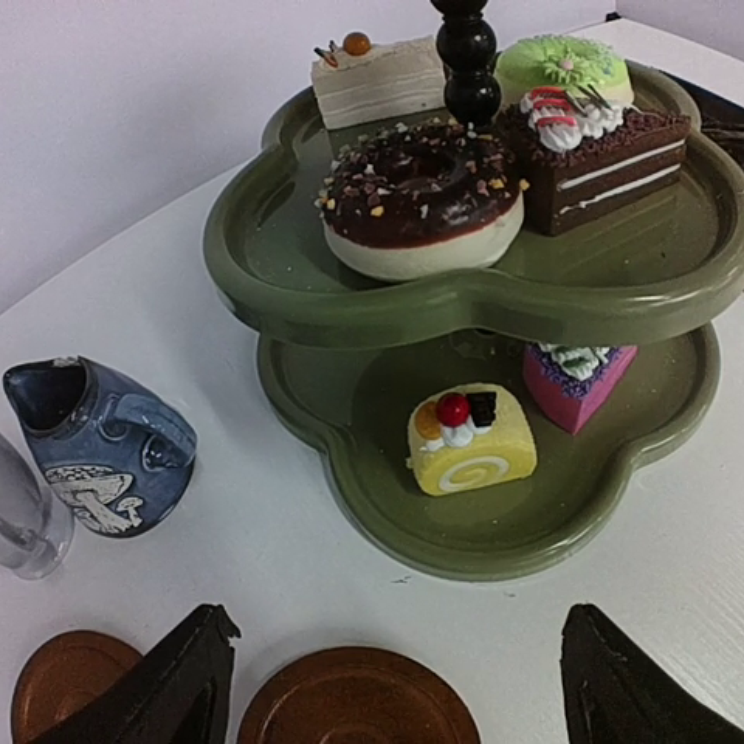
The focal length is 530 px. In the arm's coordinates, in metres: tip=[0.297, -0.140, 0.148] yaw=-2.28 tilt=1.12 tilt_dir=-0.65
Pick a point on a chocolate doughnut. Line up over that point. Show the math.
Chocolate doughnut: pixel (417, 202)
Spot straight below the gripper: (440, 684)
Gap right in the picture: about 0.007 m (as if seen from straight overhead; perspective puts the point's pixel left of the landing spot)
Gap up in the picture: about 0.113 m
Picture right, in the arm's axes = (cos(yaw), sin(yaw)) = (cos(-2.28), sin(-2.28)) = (-0.651, -0.759)
Picture up, in the arm's axes = (-sin(yaw), cos(yaw)) = (0.759, -0.651)
Move = gap right * picture right + gap up * picture up = 0.007 * (-0.651, -0.759) + 0.113 * (0.759, -0.651) = (0.081, -0.079) m
Target = tip + move = (0.297, -0.140) + (0.081, -0.079) = (0.378, -0.219) m
Length of the move = sqrt(0.081^2 + (-0.079)^2) = 0.113 m
Lined up before moving (within 0.02 m)? 0.113 >= 0.02, so no
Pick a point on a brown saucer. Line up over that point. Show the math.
Brown saucer: pixel (338, 696)
Spot straight below the gripper: (440, 684)
Gap right in the picture: about -0.046 m
Gap up in the picture: about -0.005 m
Picture right, in the arm's axes = (cos(yaw), sin(yaw)) = (cos(-2.28), sin(-2.28)) = (-0.651, -0.759)
Picture up, in the arm's axes = (-sin(yaw), cos(yaw)) = (0.759, -0.651)
Move = gap right * picture right + gap up * picture up = -0.046 * (-0.651, -0.759) + (-0.005) * (0.759, -0.651) = (0.026, 0.038) m
Target = tip + move = (0.297, -0.140) + (0.026, 0.038) = (0.323, -0.102) m
Length of the move = sqrt(0.026^2 + 0.038^2) = 0.046 m
Lined up before moving (within 0.02 m)? 0.046 >= 0.02, so no
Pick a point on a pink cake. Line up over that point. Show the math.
Pink cake: pixel (568, 378)
Spot straight below the gripper: (440, 684)
Gap right in the picture: about 0.071 m
Gap up in the picture: about 0.137 m
Picture right, in the arm's axes = (cos(yaw), sin(yaw)) = (cos(-2.28), sin(-2.28)) = (-0.651, -0.759)
Picture up, in the arm's axes = (-sin(yaw), cos(yaw)) = (0.759, -0.651)
Move = gap right * picture right + gap up * picture up = 0.071 * (-0.651, -0.759) + 0.137 * (0.759, -0.651) = (0.058, -0.143) m
Target = tip + move = (0.297, -0.140) + (0.058, -0.143) = (0.355, -0.283) m
Length of the move = sqrt(0.058^2 + (-0.143)^2) = 0.154 m
Lined up before moving (within 0.02 m)? 0.154 >= 0.02, so no
